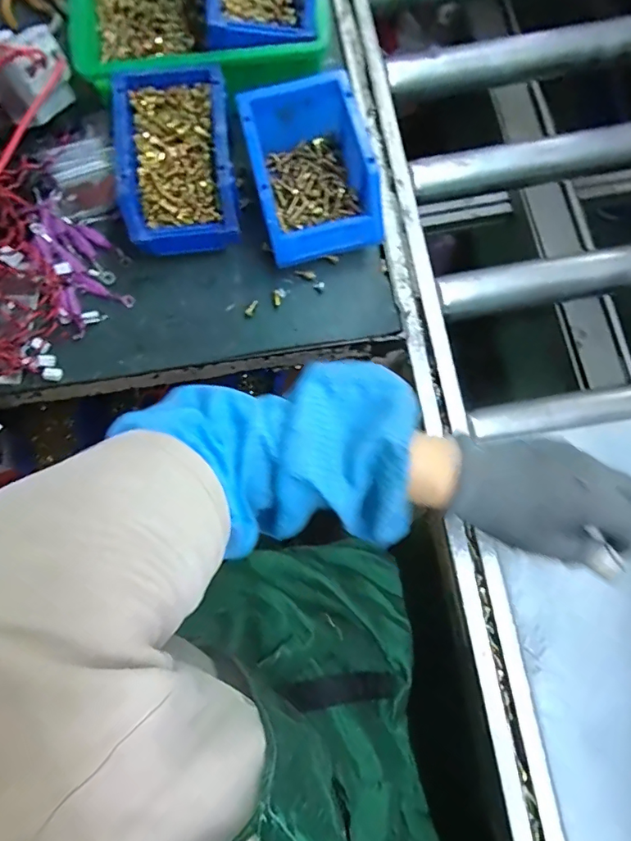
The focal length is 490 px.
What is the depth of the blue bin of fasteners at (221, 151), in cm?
48.3
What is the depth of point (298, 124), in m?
0.442
